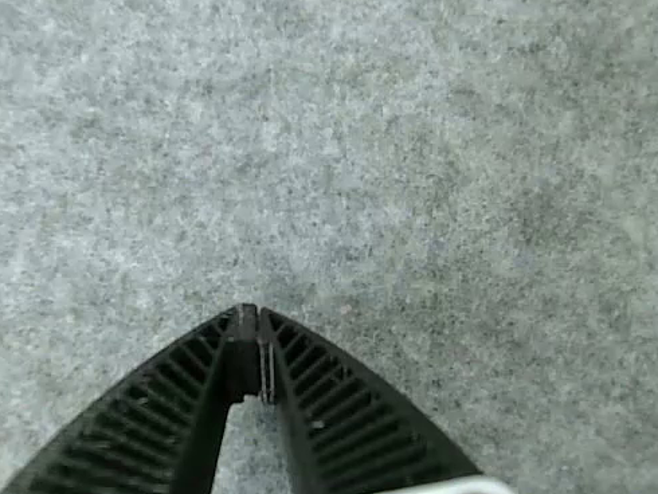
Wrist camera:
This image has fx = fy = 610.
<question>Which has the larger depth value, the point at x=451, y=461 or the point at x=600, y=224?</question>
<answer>The point at x=600, y=224.</answer>
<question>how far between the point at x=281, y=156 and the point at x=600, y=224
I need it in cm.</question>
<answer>8.0 cm.</answer>
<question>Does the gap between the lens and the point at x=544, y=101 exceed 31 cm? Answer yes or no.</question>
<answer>No.</answer>
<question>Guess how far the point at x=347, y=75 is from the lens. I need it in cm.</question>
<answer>15.2 cm.</answer>
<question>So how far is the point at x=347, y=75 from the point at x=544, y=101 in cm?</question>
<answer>4.9 cm.</answer>
